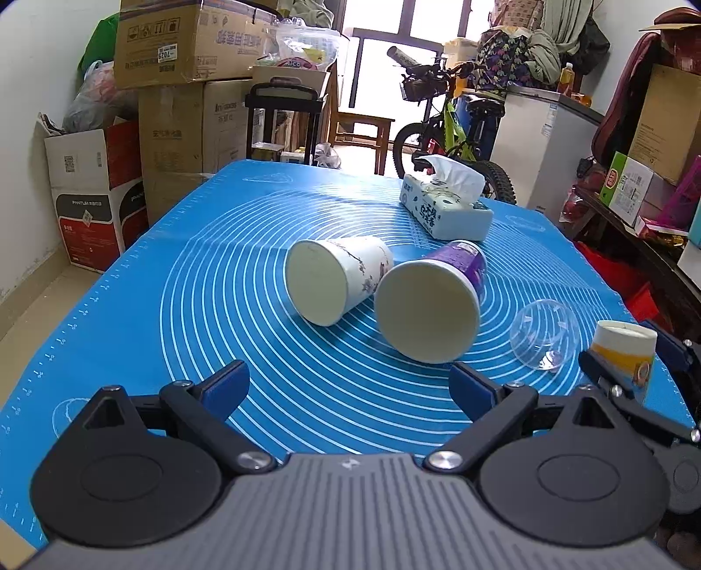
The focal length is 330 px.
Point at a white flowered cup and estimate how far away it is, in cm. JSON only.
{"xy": [333, 281], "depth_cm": 23.1}
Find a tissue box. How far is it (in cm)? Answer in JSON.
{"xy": [443, 206], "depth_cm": 38.9}
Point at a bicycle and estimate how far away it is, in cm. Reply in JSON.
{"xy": [447, 132], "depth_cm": 119.6}
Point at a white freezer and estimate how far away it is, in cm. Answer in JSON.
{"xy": [548, 145], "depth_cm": 110.6}
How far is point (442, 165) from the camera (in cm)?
41.7
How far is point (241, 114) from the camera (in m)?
0.789
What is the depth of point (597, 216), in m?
0.961
